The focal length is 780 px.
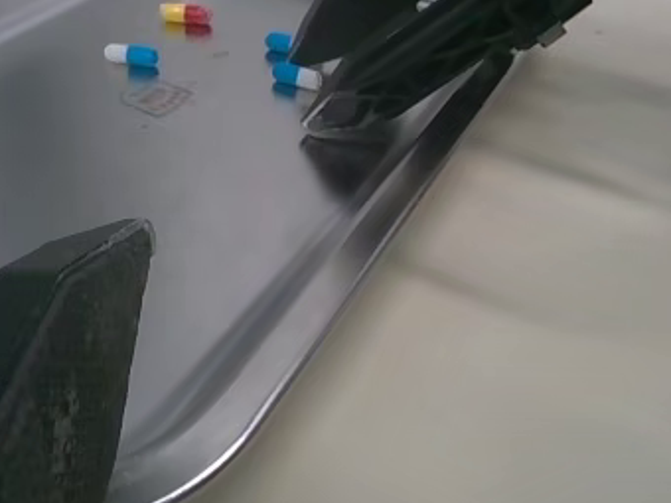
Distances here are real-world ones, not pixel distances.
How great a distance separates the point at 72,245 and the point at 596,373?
14.7 centimetres

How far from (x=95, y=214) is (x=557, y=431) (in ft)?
0.453

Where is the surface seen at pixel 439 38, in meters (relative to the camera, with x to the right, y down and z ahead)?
(0.031, -0.064, 0.228)

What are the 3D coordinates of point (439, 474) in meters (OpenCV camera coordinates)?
(0.022, 0.048, 0.173)

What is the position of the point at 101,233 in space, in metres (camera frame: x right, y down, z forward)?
(-0.028, -0.002, 0.094)

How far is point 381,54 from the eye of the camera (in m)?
0.236

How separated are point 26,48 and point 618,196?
223mm

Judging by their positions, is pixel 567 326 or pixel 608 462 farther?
pixel 567 326

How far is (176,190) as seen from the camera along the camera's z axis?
9.32 inches

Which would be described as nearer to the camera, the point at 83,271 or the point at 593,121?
the point at 83,271

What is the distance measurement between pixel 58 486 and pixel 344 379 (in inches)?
4.71

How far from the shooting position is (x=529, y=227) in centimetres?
23.4

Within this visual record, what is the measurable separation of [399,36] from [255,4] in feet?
0.409

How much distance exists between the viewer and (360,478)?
0.171m

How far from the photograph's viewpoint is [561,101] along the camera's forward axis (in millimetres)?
288

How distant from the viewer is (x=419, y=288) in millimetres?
212

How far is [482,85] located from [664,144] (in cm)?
7.1

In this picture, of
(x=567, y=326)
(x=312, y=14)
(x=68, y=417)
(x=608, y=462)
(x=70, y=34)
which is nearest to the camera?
(x=68, y=417)

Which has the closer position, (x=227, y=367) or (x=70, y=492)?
(x=70, y=492)

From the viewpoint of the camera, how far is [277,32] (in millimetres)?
317

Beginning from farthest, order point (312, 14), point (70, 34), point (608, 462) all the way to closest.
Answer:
1. point (70, 34)
2. point (312, 14)
3. point (608, 462)

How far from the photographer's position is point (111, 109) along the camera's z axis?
0.267m

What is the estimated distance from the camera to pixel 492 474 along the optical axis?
0.571 feet
